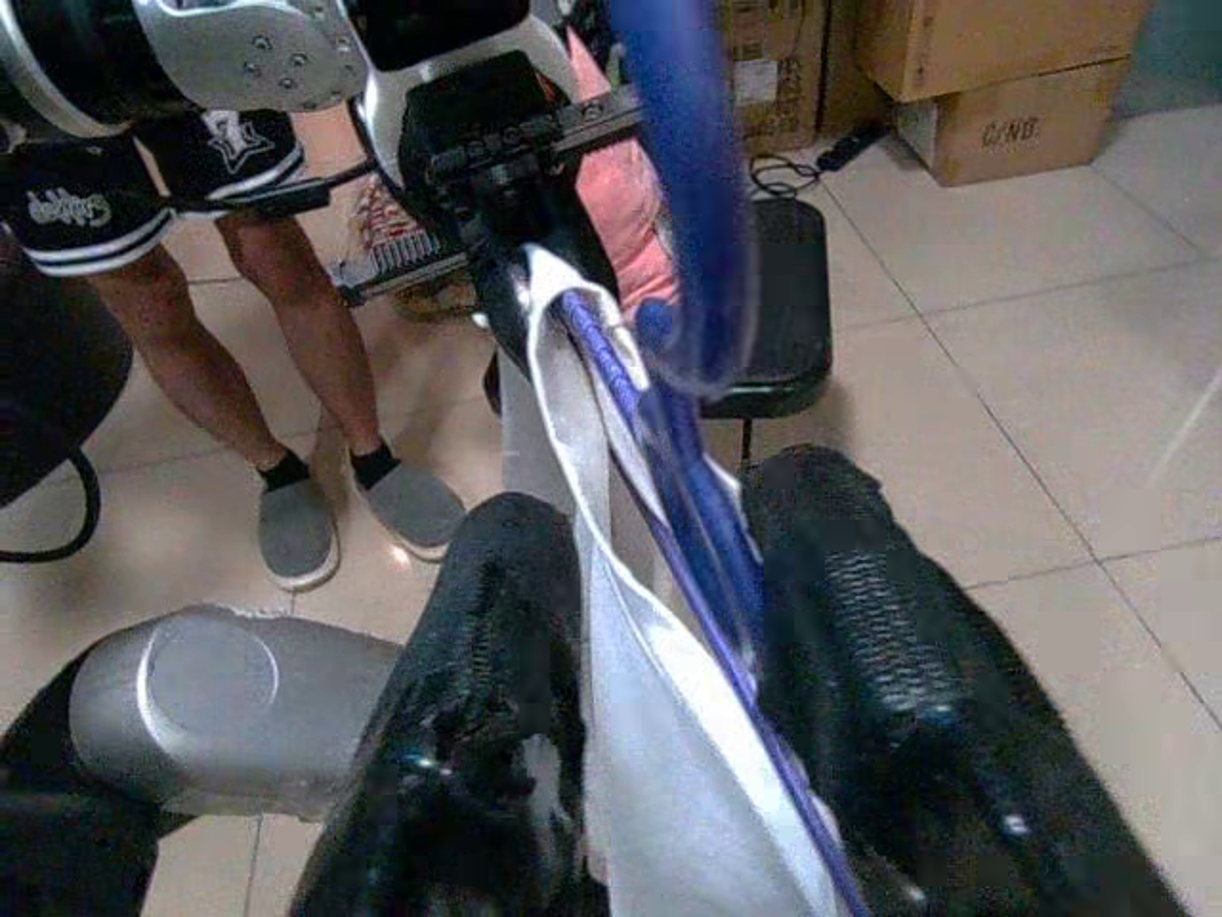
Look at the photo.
For the grey shoe at pixel (x=298, y=543), the width is 11.2 cm.
As far as I can tell, the grey shoe at pixel (x=298, y=543) is 116.1 cm from the camera.
